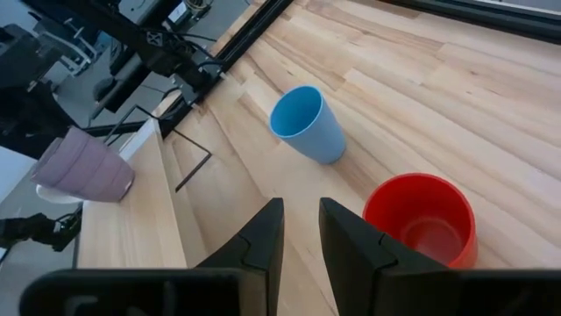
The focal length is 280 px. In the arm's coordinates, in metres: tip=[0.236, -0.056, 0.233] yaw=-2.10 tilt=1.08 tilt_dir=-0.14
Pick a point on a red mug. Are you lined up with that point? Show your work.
Red mug: at (417, 209)
Going straight down, the gripper lands at: (431, 295)
Gap right in the image ≈ 0.013 m (as if seen from straight overhead; perspective puts the point's pixel left of the landing spot)
Gap up in the image ≈ 0.077 m
Image right, in the arm's axes = (cos(yaw), sin(yaw)) = (cos(-2.10), sin(-2.10)) = (-0.505, -0.863)
Image up, in the arm's axes = (-sin(yaw), cos(yaw)) = (0.863, -0.505)
Move = gap right · image right + gap up · image up = 0.013 · (-0.505, -0.863) + 0.077 · (0.863, -0.505) = (0.060, -0.050) m
Target = tip + move = (0.236, -0.056) + (0.060, -0.050) = (0.296, -0.106) m
Length of the move = √(0.060² + (-0.050)²) = 0.078 m
Lined up (within 0.02 m)? 0.078 ≥ 0.02, so no
